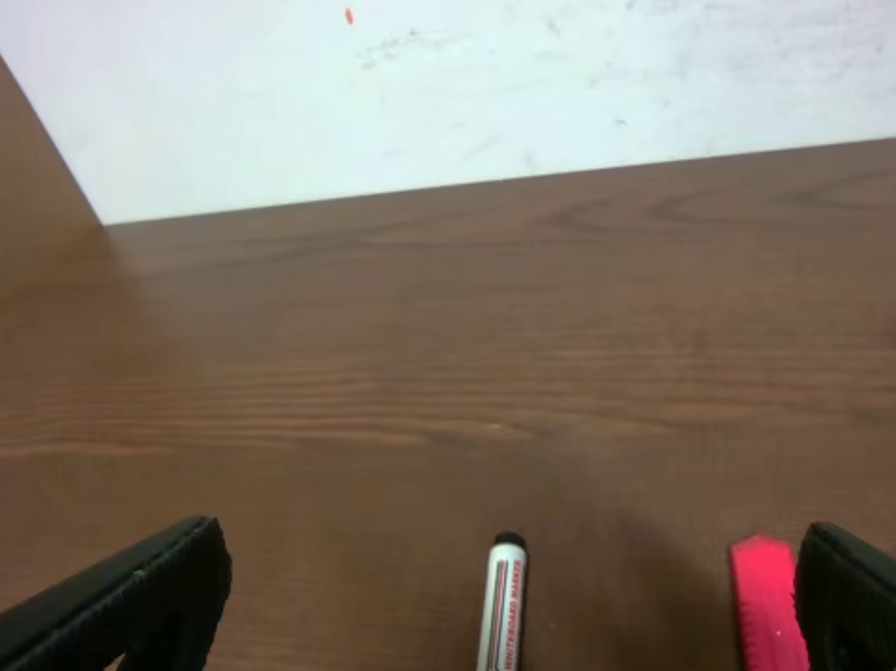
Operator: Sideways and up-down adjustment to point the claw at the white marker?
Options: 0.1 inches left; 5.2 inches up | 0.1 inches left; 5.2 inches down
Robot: 0.1 inches left; 5.2 inches down
